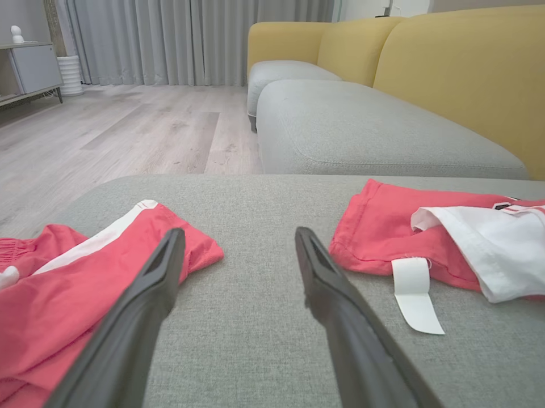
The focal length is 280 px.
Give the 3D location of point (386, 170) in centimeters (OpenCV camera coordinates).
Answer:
(23.9, -7.0, 61.6)

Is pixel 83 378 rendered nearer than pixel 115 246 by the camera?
Yes

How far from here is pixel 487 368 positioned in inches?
7.34

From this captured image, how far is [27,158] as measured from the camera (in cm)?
130.0

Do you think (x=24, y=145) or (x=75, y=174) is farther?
(x=24, y=145)

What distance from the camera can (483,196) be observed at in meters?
0.332

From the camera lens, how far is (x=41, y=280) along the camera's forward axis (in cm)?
18.0

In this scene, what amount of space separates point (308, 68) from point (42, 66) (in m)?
2.144

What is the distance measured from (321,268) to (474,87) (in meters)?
1.086

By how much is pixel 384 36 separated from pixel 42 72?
2533mm

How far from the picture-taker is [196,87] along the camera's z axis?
10.759ft

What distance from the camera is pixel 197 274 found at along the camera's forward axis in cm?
23.4

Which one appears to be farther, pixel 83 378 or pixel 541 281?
pixel 541 281

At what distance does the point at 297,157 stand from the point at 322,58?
2.194m

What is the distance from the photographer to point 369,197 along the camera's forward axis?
320 millimetres

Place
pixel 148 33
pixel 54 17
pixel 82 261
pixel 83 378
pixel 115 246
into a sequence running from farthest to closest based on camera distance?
pixel 148 33 → pixel 54 17 → pixel 115 246 → pixel 82 261 → pixel 83 378

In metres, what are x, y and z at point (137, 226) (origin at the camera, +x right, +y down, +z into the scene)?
(-0.136, 0.022, 0.264)

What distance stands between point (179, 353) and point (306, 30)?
294.2 cm

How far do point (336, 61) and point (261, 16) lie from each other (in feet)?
5.362

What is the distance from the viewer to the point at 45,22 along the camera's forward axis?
2369 millimetres

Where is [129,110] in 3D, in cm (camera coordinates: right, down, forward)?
(-120.1, -79.9, 223.6)

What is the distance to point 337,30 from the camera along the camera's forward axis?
7.030 ft

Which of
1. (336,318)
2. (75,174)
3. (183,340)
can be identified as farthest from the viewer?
(75,174)
